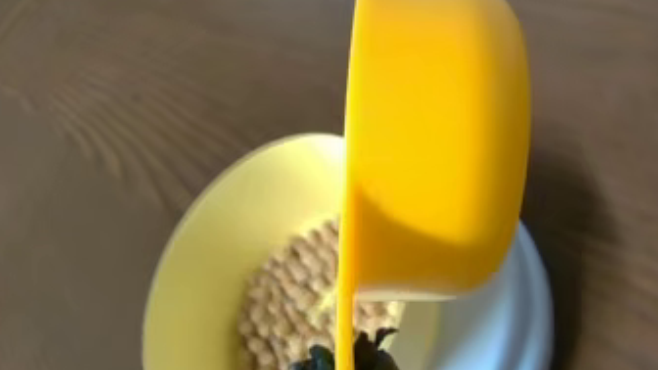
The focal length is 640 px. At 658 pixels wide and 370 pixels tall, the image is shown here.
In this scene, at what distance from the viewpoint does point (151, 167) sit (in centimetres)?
47.0

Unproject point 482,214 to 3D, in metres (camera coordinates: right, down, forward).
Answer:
(0.024, 0.005, 0.101)

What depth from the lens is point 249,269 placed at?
28.1 centimetres

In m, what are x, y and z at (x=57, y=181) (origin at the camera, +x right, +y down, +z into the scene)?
(-0.235, -0.003, 0.547)

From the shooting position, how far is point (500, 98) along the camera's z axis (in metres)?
0.101

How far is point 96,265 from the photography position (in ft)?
1.470

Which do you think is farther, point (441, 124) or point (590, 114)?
point (590, 114)

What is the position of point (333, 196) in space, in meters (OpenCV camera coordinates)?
(0.002, 0.005, 0.262)

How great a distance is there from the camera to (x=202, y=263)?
270mm

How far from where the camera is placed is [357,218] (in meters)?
0.098

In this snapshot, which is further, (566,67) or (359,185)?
(566,67)

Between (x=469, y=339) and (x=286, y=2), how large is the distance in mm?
329

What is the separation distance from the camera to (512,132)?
0.334 ft

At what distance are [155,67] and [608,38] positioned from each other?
37.8 cm

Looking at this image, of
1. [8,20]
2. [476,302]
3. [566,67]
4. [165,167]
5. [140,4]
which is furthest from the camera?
[8,20]

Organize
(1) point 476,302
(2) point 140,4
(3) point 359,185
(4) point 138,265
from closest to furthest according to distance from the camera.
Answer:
(3) point 359,185 → (1) point 476,302 → (4) point 138,265 → (2) point 140,4

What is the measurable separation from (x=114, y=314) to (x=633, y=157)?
12.45 inches

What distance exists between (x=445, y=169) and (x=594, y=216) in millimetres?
182

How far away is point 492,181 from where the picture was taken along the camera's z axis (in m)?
0.101

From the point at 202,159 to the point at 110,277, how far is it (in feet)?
0.333

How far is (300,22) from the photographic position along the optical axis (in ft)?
1.479

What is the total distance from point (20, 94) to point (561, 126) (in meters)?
0.621

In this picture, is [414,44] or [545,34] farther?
[545,34]
